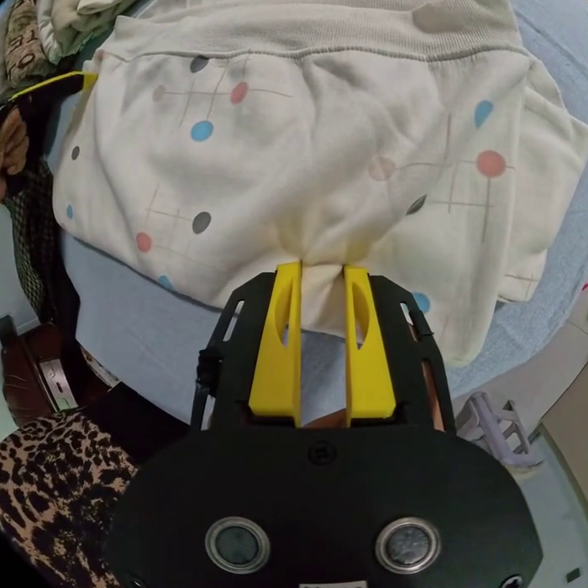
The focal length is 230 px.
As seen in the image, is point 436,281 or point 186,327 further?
point 186,327

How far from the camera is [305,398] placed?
229 millimetres

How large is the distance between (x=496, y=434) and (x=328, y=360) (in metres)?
1.424

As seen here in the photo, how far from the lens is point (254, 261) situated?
6.89 inches

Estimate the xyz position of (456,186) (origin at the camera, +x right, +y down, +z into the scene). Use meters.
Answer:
(0.101, -0.067, 0.114)

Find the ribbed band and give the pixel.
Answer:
(393, 26)

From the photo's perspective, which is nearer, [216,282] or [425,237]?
[425,237]

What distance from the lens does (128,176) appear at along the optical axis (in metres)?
0.180

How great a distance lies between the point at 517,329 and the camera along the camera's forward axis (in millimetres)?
159

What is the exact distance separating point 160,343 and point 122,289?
84 millimetres

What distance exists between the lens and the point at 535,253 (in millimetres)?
114

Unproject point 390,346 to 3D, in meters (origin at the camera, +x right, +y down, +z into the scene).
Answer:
(0.033, 0.019, 0.075)

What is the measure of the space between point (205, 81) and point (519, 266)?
296 mm

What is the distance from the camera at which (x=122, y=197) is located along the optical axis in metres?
0.186

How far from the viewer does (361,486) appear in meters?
0.040

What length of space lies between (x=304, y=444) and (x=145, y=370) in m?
0.341

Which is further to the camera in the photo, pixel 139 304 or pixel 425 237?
pixel 139 304

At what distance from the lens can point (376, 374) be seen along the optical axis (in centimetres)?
6.8
